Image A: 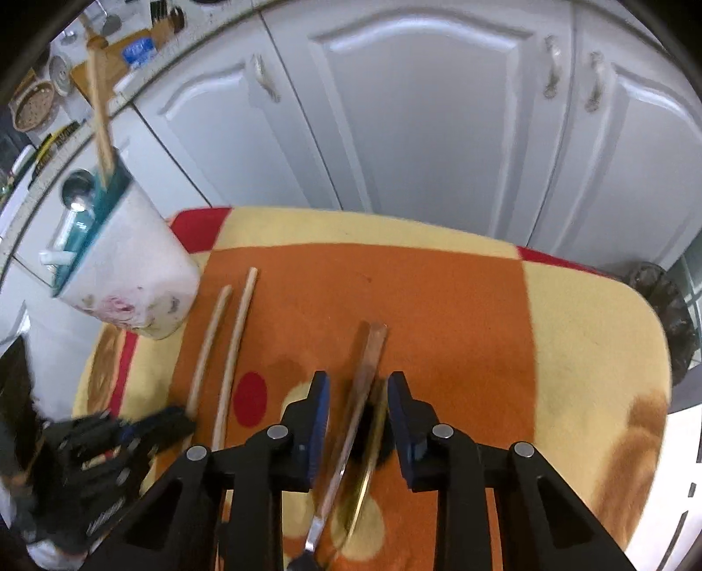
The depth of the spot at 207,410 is 16.1 cm.
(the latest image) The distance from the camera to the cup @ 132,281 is 14.5 cm.
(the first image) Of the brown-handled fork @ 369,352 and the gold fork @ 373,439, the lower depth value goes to the gold fork.
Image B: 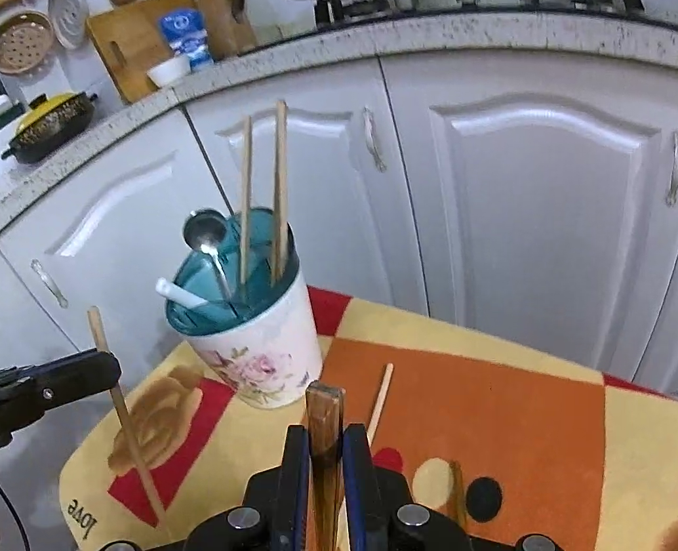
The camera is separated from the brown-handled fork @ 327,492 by 11.0 cm.
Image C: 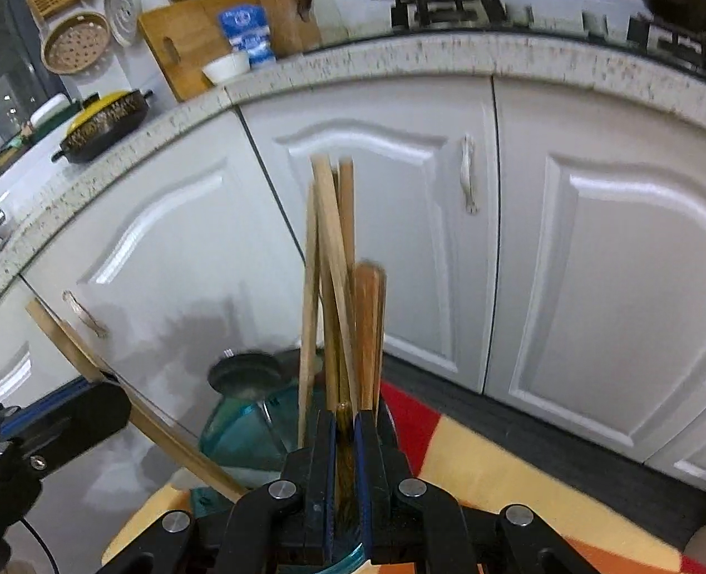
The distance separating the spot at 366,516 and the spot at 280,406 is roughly 13.5 cm.
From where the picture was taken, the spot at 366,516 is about 6.7 cm away.
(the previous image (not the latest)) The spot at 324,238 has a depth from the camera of 82.9 cm.
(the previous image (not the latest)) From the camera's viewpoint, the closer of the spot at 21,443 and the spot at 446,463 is the spot at 446,463.
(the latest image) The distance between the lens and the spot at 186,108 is 45.1 cm.
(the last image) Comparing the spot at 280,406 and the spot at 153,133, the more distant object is the spot at 153,133.
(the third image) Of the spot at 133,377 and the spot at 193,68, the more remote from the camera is the spot at 193,68.
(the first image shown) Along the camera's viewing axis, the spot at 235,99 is 36.5 cm out.
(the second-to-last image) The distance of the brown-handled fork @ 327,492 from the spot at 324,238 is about 73.3 cm.
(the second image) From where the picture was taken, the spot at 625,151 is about 40.7 cm away.
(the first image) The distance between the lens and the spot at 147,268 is 15.5 cm.
